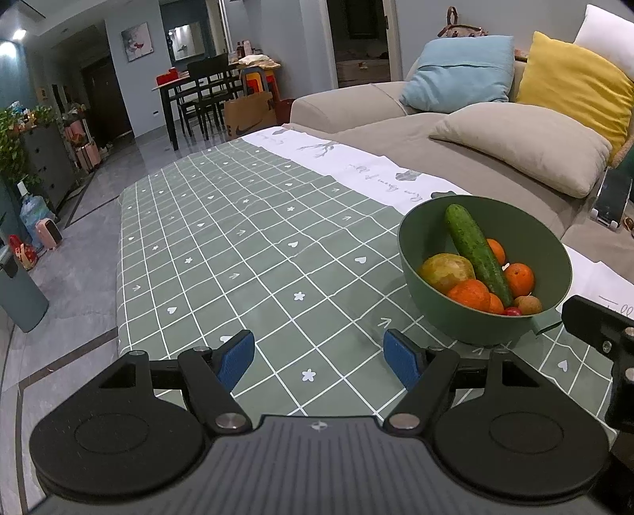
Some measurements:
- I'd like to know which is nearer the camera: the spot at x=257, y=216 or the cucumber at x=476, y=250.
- The cucumber at x=476, y=250
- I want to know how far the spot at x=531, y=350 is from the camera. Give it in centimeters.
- About 24.3 cm
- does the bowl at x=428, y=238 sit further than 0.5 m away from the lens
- No
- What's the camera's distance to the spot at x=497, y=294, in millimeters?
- About 269 mm
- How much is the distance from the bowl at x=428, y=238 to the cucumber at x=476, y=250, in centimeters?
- About 6.8 cm
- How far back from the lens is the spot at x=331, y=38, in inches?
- About 78.1 in
